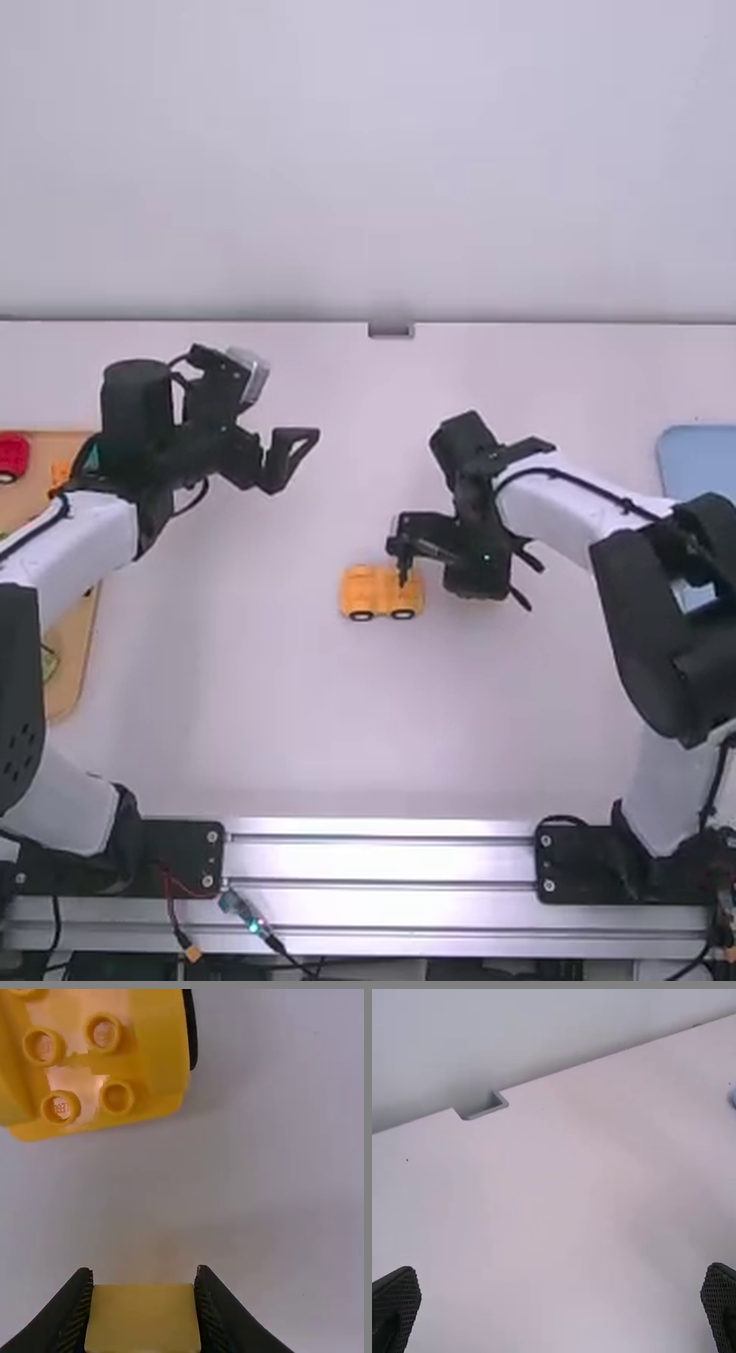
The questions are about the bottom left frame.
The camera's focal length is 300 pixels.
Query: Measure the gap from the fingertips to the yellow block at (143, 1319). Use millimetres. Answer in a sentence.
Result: The gap between the jaw tips and the yellow block at (143, 1319) is about 14 millimeters.
